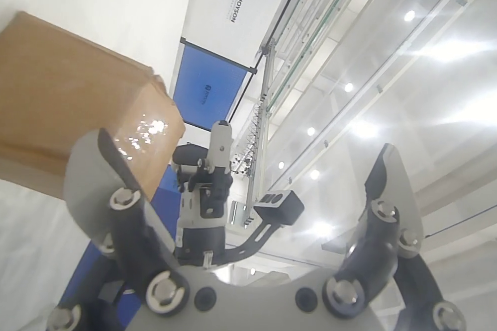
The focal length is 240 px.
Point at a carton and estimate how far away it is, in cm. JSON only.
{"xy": [49, 106], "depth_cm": 11.6}
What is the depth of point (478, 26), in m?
3.247
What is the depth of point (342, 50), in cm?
537.5
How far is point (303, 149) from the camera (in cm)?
619.7
